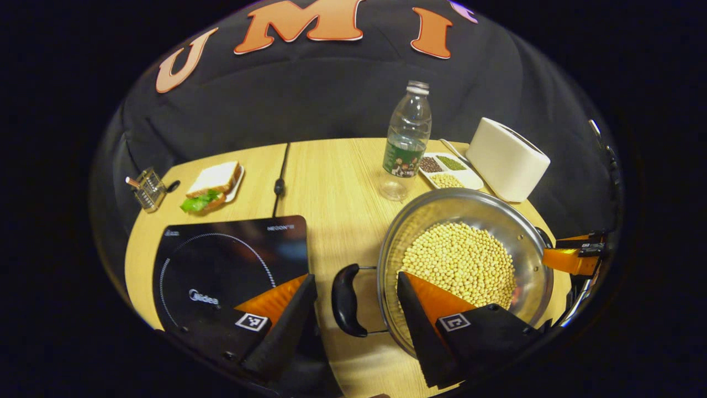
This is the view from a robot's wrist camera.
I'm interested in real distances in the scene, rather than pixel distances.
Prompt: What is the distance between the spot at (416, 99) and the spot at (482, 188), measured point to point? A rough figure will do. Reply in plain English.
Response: The distance is about 28cm.

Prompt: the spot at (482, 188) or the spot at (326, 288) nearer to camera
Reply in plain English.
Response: the spot at (326, 288)

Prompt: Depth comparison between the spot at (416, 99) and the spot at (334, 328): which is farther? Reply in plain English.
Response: The farther one is the spot at (416, 99).

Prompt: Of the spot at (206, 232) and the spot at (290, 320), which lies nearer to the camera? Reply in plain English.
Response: The spot at (290, 320) is closer to the camera.

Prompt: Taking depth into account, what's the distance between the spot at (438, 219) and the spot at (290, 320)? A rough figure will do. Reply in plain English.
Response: Just about 20cm.

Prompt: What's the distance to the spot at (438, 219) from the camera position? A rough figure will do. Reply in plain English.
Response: The spot at (438, 219) sits about 20cm away.

